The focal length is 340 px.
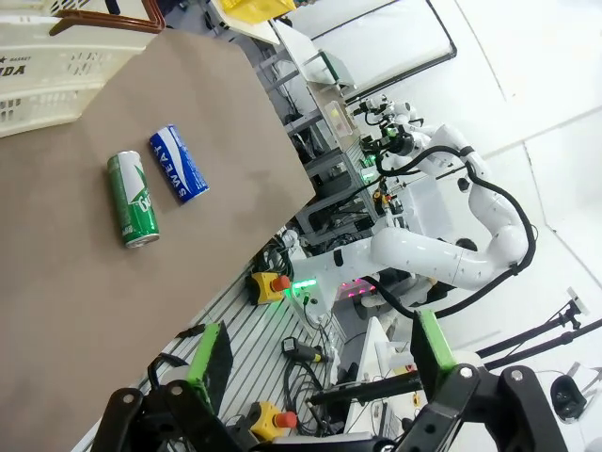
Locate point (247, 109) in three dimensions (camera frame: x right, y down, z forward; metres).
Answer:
(-0.155, -0.349, 0.929)

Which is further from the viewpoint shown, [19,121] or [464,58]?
[464,58]

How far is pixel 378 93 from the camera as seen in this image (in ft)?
13.256

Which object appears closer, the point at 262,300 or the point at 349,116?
the point at 262,300

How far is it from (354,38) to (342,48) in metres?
0.202

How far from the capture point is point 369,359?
1.150m

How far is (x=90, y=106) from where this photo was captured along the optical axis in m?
0.440

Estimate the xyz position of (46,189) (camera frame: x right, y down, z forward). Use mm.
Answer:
(-323, -53, 344)

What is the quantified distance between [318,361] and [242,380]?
33.6cm

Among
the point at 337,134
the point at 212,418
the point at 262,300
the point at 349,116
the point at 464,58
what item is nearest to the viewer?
the point at 212,418

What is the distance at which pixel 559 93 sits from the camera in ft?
10.728

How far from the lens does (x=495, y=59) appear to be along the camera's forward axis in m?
3.400

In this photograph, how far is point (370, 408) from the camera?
99.9 cm

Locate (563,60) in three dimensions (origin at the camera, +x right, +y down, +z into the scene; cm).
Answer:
(339.3, -221.1, 305.7)

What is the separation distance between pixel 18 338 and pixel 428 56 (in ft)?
14.741

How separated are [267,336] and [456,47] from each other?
417.0 cm

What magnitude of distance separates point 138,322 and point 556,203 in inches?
202.67

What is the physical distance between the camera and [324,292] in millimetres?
1040

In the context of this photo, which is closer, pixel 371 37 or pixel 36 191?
pixel 36 191

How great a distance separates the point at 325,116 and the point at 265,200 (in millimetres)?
1763

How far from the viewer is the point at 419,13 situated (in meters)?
3.435

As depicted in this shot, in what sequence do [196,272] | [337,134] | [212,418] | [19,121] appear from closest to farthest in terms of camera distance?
[212,418] → [19,121] → [196,272] → [337,134]

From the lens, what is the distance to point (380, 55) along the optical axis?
12.476ft
